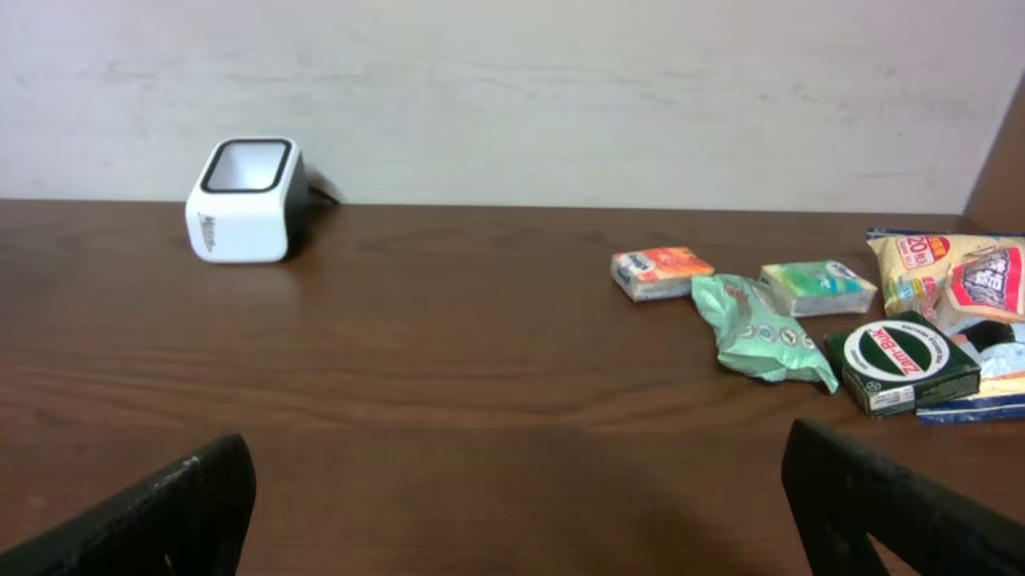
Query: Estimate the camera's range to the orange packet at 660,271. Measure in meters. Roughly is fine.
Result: 0.44 m
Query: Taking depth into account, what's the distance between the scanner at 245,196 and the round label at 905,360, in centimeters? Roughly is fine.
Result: 52 cm
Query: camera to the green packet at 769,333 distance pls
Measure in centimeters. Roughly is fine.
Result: 35 cm
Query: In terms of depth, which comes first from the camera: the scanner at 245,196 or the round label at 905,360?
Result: the round label
